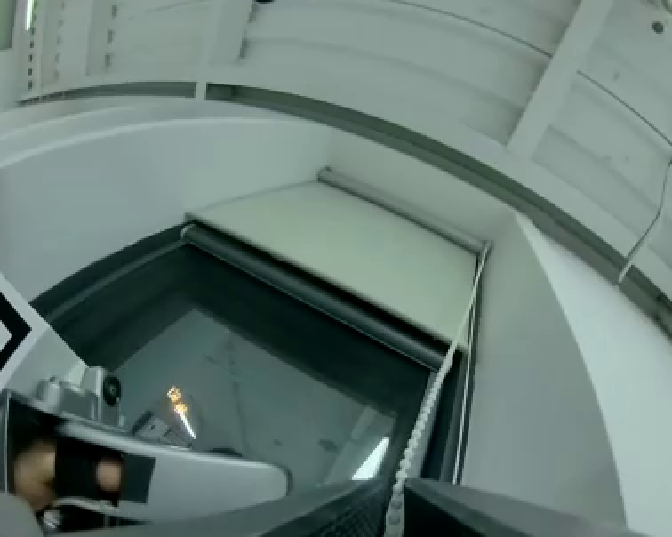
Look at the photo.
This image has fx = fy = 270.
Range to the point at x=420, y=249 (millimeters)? 870 millimeters
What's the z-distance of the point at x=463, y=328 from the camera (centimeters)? 55.5 centimeters
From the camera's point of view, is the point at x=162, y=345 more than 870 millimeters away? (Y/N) N
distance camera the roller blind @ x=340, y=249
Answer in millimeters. 714 millimeters
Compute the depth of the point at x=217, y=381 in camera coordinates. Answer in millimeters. 404 millimeters
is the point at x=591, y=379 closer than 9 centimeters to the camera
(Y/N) N
